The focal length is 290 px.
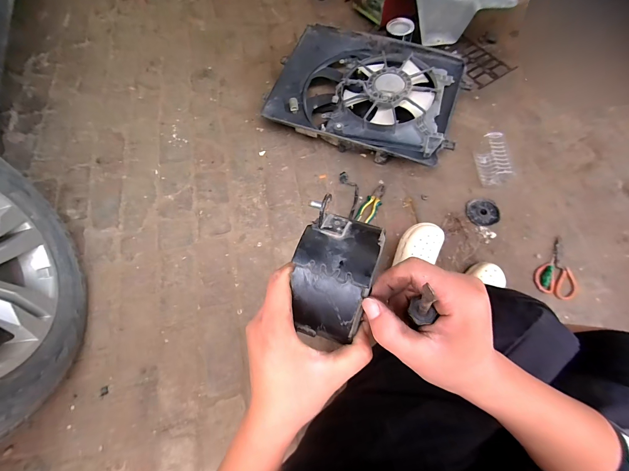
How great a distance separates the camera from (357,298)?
0.689ft

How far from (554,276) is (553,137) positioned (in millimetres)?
532

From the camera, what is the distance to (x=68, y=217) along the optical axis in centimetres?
95.2

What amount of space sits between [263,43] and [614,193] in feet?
4.659

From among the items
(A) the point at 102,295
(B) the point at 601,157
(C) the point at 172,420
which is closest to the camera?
(C) the point at 172,420

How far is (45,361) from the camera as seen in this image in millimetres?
654

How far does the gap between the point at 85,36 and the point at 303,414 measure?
1.795 metres

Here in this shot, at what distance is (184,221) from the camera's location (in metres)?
0.948

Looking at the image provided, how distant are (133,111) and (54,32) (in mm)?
654

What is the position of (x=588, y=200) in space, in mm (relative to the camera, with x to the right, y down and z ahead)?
(862, -111, 904)

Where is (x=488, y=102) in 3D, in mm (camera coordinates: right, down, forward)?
(653, -498, 1077)

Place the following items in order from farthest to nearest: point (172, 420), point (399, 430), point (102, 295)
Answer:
1. point (102, 295)
2. point (172, 420)
3. point (399, 430)

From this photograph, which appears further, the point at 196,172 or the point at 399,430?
the point at 196,172

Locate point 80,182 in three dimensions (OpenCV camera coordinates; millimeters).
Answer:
(-814, -183, 1001)

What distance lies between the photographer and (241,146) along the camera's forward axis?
1055 mm

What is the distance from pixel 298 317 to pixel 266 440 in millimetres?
96

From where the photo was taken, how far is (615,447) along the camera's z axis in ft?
0.742

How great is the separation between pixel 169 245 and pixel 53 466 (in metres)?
0.599

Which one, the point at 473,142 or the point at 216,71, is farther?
the point at 216,71

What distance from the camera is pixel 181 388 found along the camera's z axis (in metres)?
0.755

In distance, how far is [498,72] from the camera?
45.02 inches

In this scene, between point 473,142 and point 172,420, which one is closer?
point 172,420

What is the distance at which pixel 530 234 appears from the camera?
2.880 feet
